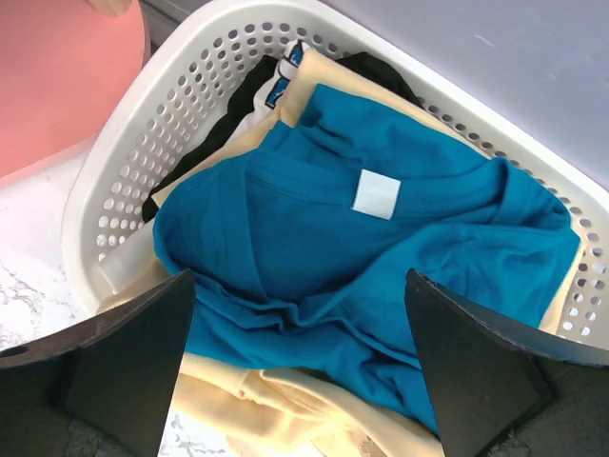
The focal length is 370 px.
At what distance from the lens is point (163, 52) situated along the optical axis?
0.224 metres

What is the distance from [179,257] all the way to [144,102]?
0.095 m

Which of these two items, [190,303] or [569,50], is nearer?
[190,303]

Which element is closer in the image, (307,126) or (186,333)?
(186,333)

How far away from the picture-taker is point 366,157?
8.88 inches

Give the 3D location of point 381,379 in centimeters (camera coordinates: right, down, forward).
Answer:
(4.3, 8.2, 20.2)

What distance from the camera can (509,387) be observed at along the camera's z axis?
0.244ft

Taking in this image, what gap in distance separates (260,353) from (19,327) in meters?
0.227

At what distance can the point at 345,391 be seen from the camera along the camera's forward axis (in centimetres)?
19.6

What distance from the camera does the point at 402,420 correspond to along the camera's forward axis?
0.195 meters

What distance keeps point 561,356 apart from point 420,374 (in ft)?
0.473

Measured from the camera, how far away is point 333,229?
0.711ft

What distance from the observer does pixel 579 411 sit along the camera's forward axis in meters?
0.056

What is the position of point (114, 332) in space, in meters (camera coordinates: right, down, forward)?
(-0.045, 0.024, 0.087)

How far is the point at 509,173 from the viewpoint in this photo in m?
0.222

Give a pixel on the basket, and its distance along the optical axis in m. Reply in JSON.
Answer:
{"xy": [143, 161], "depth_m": 0.238}

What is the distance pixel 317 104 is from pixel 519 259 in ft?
0.483

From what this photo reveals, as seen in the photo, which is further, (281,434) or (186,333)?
(281,434)
